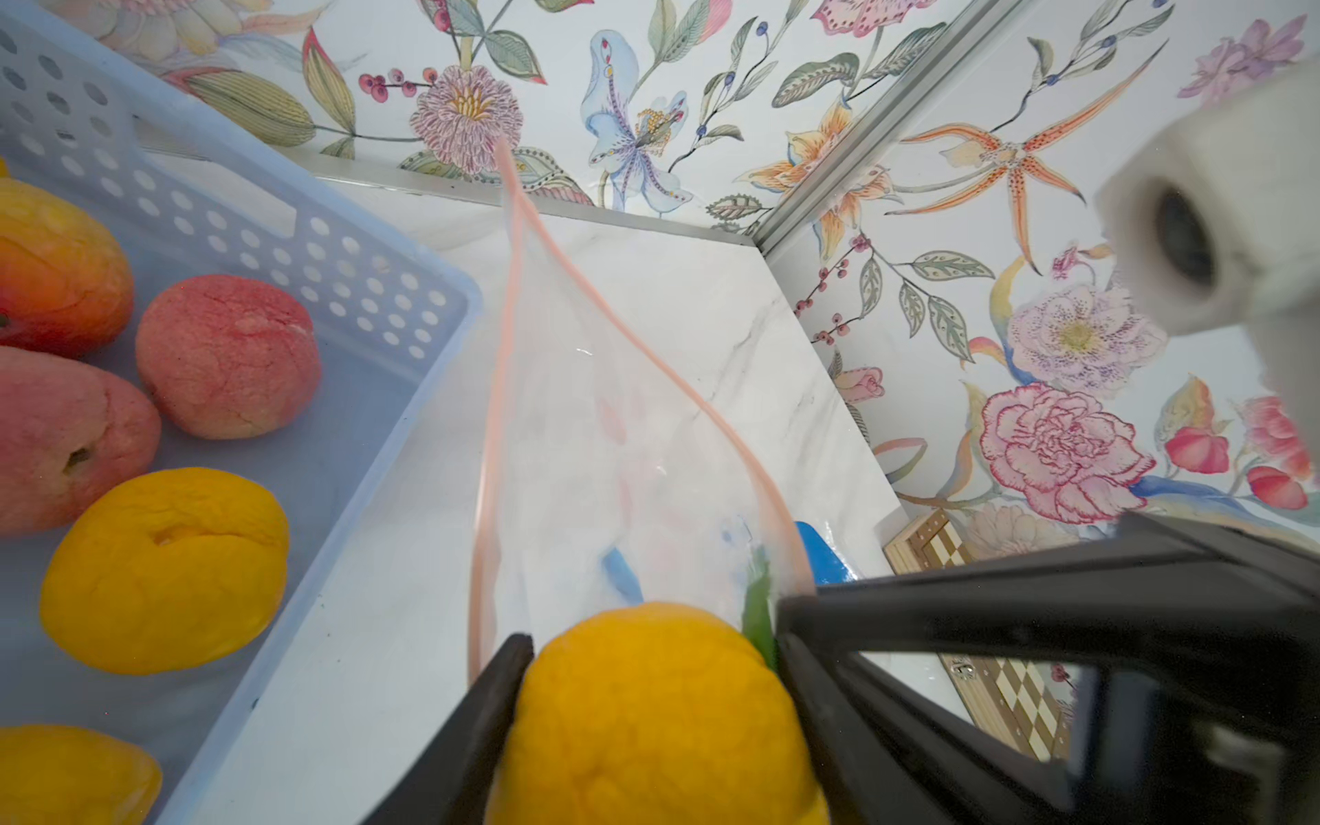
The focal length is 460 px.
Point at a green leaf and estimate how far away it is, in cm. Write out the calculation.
Pixel: (813, 75)
Edges: (777, 90), (858, 61)
Size in the image = sqrt((858 - 777)^2 + (90 - 61)^2) = 86 px
Physical size: about 9.9 cm
Distance from the camera = focal length * physical size / size in the image = 460 * 9.9 / 86 = 53.0 cm
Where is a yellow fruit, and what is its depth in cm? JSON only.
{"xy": [162, 588], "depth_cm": 14.6}
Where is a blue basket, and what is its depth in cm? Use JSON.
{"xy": [392, 304], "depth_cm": 24.3}
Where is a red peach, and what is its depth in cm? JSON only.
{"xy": [227, 342], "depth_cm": 19.0}
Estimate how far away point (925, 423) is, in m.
0.61
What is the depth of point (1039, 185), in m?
0.50
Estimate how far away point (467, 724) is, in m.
0.07
